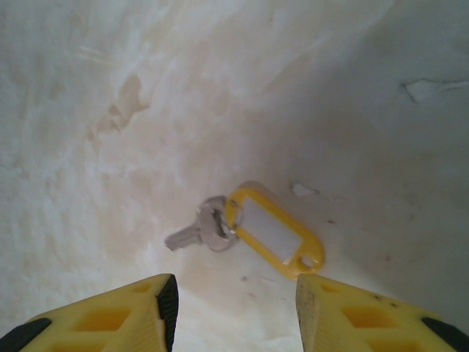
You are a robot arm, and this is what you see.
Question: Compared with the small silver key at [198, 230], which side edge of the frame is the yellow plastic tag at [272, 232] closer to, left or right?
Answer: right

Question: Numbering the items starting from the image's right edge, which gets number 1, the small silver key at [198, 230] or the yellow plastic tag at [272, 232]?
Answer: the yellow plastic tag

